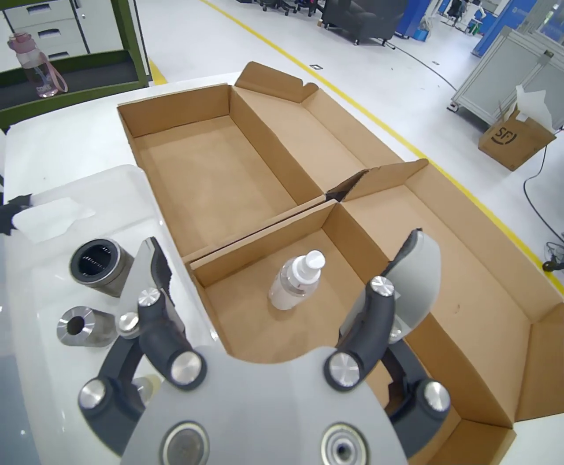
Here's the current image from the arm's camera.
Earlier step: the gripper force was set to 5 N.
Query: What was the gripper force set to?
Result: The gripper force was set to 5 N.
Query: Calculate the distance from the steel bushing near (82, 328) to the white spray bottle near (297, 282). I need it in mm.
Result: About 228 millimeters apart.
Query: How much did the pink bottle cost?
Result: Can't tell from the photo.
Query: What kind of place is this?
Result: It looks like a workshop or lab with a pale floor marked by a yellow line.
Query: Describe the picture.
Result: A two-fingered gripper is above open cardboard boxes, one holding a small clear bottle with a white top, with metal cylinders in a pale bin to the left.
Query: camera to the steel bushing near (82, 328) distance pls
I need it in mm.
Result: The steel bushing near (82, 328) sits about 207 millimeters away.
